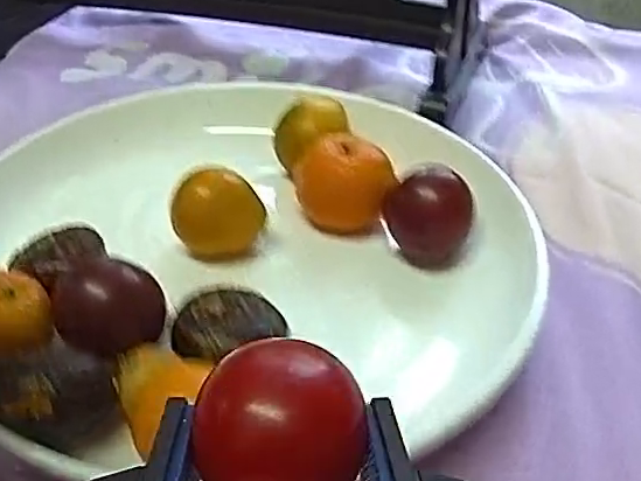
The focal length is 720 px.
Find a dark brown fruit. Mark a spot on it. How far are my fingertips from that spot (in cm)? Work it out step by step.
Where the fingertips would meet: at (285, 437), depth ≈ 12.9 cm
Dark brown fruit: at (215, 320), depth ≈ 24.8 cm
Ahead = object depth - fingertip depth = 24.8 - 12.9 = 11.9 cm
Right of the fingertips ≈ -2.3 cm
Down from the fingertips ≈ -0.8 cm
Straight-line distance = √(ahead² + right² + down²) = √(11.9² + (-2.3)² + (-0.8)²) = 12.1 cm
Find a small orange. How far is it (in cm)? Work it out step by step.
Pixel: (345, 178)
Edge pixels: (320, 227), (362, 139)
Apparent span = √((362 - 320)² + (227 - 139)²) = 98 px
True span ≈ 4.3 cm
Distance = focal length · true span / apparent span = 720 · 4.3 / 98 = 31.6 cm
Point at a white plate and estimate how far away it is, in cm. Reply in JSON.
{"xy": [436, 341], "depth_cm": 27.0}
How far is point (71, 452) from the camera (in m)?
0.212
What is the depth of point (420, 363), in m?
0.262
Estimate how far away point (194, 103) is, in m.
0.381
